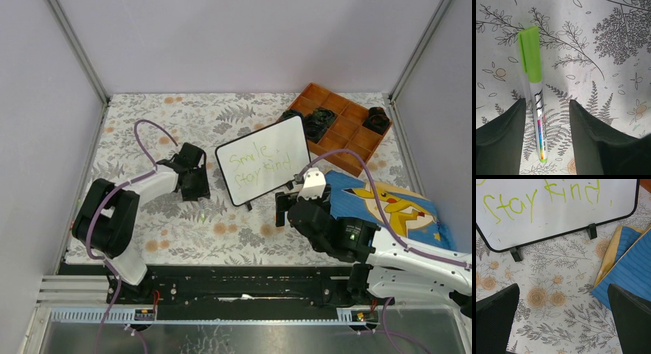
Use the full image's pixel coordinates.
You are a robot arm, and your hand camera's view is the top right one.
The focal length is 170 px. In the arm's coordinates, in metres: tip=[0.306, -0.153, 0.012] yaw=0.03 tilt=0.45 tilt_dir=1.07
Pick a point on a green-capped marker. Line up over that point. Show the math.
Green-capped marker: at (534, 87)
Where the gripper would land: (546, 98)
Gap right in the image ≈ -0.011 m
Gap up in the image ≈ 0.017 m
Image right, in the arm's axes = (cos(yaw), sin(yaw)) = (cos(0.03), sin(0.03)) = (1.000, 0.030)
Image up, in the arm's axes = (-sin(yaw), cos(yaw)) = (-0.030, 1.000)
Move = gap right * image right + gap up * image up = -0.011 * (1.000, 0.030) + 0.017 * (-0.030, 1.000) = (-0.012, 0.017) m
Target = tip + move = (0.306, -0.153) + (-0.012, 0.017) = (0.294, -0.136) m
Distance to move = sqrt((-0.012)^2 + 0.017^2) = 0.021 m
Already lined up (within 0.02 m)? 0.021 >= 0.02, so no
